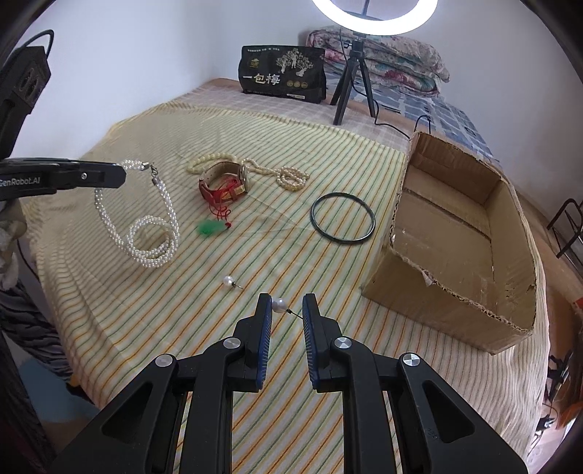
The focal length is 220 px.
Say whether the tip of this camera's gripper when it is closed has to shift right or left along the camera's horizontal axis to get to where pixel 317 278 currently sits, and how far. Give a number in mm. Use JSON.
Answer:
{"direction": "right", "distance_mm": 24}

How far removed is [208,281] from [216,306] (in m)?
0.024

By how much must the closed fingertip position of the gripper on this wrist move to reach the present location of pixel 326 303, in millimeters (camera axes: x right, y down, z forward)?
(30, 11, 41)

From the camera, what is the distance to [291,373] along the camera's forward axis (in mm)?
137

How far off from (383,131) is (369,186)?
0.221m

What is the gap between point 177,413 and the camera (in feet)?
0.171

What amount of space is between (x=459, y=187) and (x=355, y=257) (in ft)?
0.784

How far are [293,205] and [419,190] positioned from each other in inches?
6.87

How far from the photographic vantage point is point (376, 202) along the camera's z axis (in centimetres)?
24.2

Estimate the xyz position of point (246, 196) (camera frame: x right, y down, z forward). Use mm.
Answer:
(-44, -51, 243)

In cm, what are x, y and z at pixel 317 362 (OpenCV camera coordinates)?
(1.1, 4.2, 7.1)

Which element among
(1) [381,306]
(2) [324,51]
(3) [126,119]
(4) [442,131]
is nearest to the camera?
(1) [381,306]

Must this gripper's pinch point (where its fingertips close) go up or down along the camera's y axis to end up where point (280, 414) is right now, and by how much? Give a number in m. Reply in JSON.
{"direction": "down", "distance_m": 0.078}

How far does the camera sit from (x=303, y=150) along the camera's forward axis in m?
0.309

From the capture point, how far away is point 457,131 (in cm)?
57.5

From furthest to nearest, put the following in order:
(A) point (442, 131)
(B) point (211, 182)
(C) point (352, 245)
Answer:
1. (A) point (442, 131)
2. (B) point (211, 182)
3. (C) point (352, 245)

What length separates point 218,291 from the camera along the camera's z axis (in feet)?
0.569

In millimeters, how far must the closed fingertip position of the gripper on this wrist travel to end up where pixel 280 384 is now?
61

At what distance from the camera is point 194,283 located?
177 mm

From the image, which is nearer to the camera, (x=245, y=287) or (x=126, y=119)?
(x=245, y=287)

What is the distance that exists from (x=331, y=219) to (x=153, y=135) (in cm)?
38.0

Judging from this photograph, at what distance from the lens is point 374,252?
0.657 feet

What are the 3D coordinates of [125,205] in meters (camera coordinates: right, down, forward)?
(-0.209, -0.048, 0.233)

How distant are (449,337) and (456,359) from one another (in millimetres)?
22

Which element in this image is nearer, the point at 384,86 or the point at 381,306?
the point at 381,306

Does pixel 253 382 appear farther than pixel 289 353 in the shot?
No

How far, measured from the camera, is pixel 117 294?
0.535 feet
